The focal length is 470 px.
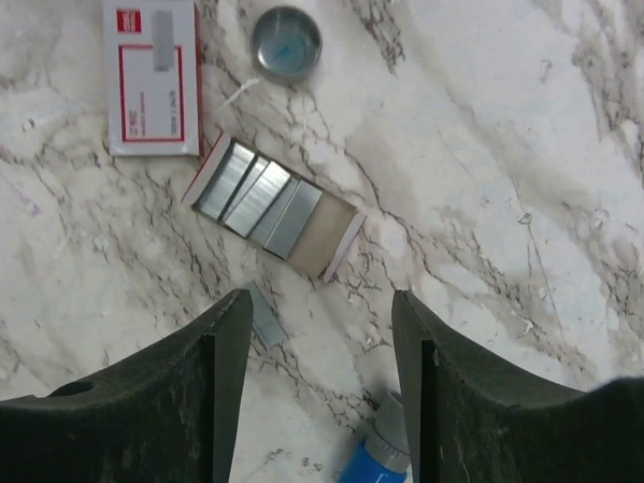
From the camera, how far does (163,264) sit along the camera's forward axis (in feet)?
0.734

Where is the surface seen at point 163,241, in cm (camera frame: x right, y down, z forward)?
(-7.4, 0.0, 22.3)

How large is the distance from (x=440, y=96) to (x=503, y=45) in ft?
0.145

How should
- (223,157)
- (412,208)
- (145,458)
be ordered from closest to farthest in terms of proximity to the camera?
(145,458), (223,157), (412,208)

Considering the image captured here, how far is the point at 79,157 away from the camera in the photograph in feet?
0.711

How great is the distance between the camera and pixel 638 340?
0.256 metres

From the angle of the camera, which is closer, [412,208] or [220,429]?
[220,429]

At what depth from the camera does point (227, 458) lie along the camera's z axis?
0.373 feet

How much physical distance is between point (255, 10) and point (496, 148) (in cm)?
13.8

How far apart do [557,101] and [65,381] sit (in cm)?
28.3

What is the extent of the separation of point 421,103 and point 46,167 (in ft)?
0.591

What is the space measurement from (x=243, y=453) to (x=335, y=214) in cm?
12.7

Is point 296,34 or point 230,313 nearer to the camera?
point 230,313

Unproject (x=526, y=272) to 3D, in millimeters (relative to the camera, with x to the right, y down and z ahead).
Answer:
(110, 17, 246)

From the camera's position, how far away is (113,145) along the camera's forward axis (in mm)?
208

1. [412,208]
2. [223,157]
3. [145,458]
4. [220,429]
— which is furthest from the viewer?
[412,208]

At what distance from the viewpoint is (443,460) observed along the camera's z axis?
0.073 meters

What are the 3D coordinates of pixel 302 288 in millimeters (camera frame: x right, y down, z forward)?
(-9, 23, 232)

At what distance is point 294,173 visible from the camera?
0.220m

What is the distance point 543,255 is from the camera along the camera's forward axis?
246 mm

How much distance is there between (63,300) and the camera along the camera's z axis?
0.219 m

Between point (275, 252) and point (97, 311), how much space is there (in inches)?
3.45
